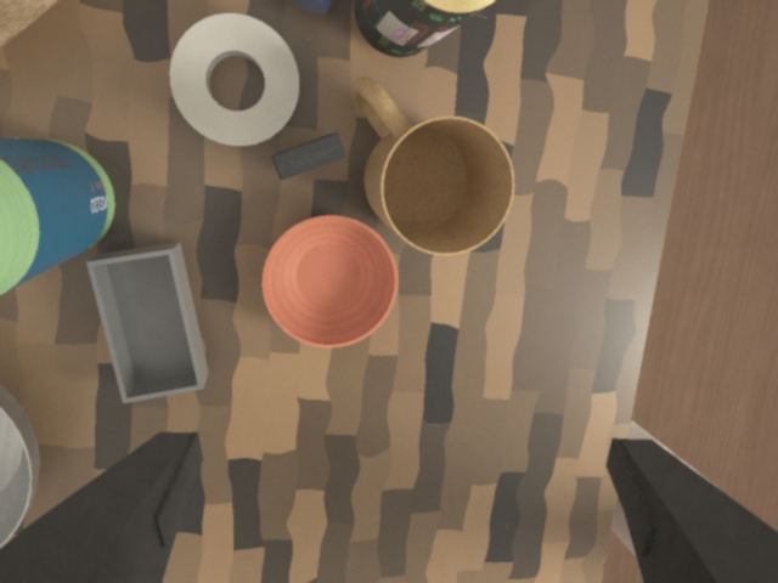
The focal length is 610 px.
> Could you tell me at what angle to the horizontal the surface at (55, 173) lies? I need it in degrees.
90
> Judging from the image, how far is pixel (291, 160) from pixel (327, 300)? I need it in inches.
5
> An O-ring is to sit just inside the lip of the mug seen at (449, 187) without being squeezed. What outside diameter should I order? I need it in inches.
3
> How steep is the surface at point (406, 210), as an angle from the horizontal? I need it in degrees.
0
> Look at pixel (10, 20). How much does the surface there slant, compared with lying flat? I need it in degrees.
90
